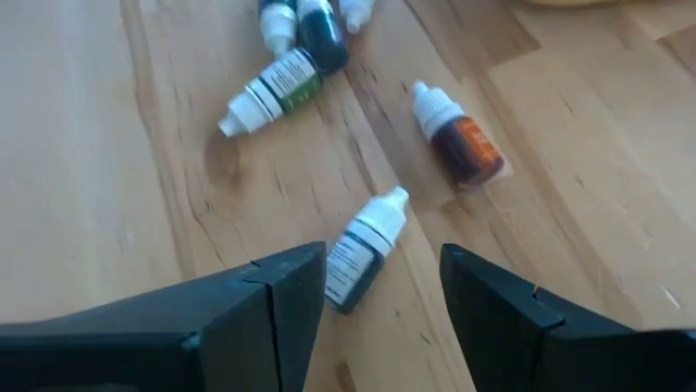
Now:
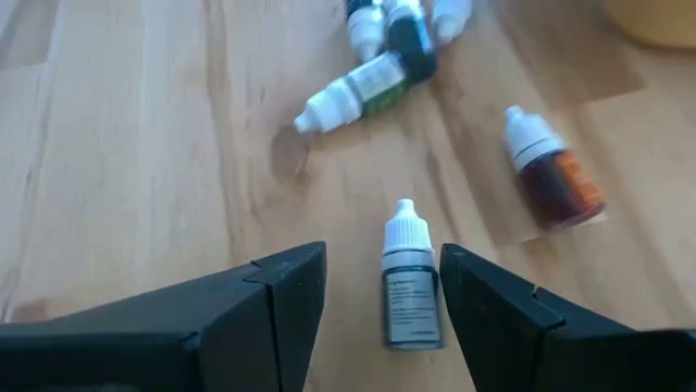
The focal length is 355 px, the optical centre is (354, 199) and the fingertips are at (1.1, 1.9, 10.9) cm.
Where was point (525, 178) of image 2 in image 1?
[435, 145]
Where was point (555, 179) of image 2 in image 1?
[457, 142]
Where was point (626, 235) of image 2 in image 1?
[531, 184]
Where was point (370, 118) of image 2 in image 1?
[291, 112]
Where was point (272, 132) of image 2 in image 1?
[202, 140]
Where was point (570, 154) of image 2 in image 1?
[468, 118]
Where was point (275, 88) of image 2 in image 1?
[200, 96]
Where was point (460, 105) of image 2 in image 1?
[373, 86]
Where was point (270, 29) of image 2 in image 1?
[188, 37]
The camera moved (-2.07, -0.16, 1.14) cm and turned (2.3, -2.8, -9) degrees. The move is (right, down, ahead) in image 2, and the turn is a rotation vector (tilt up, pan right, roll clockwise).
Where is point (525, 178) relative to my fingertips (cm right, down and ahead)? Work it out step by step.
In image 1: (435, 145)
Lens distortion: small
With the camera's turn undone = (435, 145) rotated by (-2.3, 2.8, 9) degrees = (459, 174)
Shift in x = 459 - 525 = -66 px
Pixels from centre = 459 - 354 = 105 px
Depth = (focal length × move right - pixels from centre × move ahead) / shift = (355 × (-2.07) - 105 × 1.14) / (-66) = (-734.85 - 119.7) / (-66) = -854.55 / (-66) = 12.9 cm
Right of the camera = (x - centre x) × depth / focal length = (525 - 354) × 12.9 / 355 = 6.2 cm
Down from the camera = (y - centre y) × depth / focal length = (178 - 199) × 12.9 / 355 = -0.8 cm
From the fingertips = (right, down, depth) - fingertips = (6.2, -0.8, 12.9) - (1.1, 1.9, 10.9) = (5.1, -2.7, 2.0) cm
Between the fingers? no
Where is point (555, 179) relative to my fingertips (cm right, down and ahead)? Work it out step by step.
In image 1: (457, 142)
Lens distortion: small
With the camera's turn undone = (457, 142) rotated by (-2.3, 2.8, 9) degrees = (482, 174)
Shift in x = 482 - 555 = -73 px
Pixels from centre = 482 - 354 = 128 px
Depth = (focal length × move right - pixels from centre × move ahead) / shift = (355 × (-2.07) - 128 × 1.14) / (-73) = (-734.85 - 145.92) / (-73) = -880.77 / (-73) = 12.1 cm
Right of the camera = (x - centre x) × depth / focal length = (555 - 354) × 12.1 / 355 = 6.9 cm
Down from the camera = (y - centre y) × depth / focal length = (179 - 199) × 12.1 / 355 = -0.7 cm
From the fingertips = (right, down, depth) - fingertips = (6.9, -0.7, 12.1) - (1.1, 1.9, 10.9) = (5.8, -2.6, 1.2) cm
Between the fingers? no
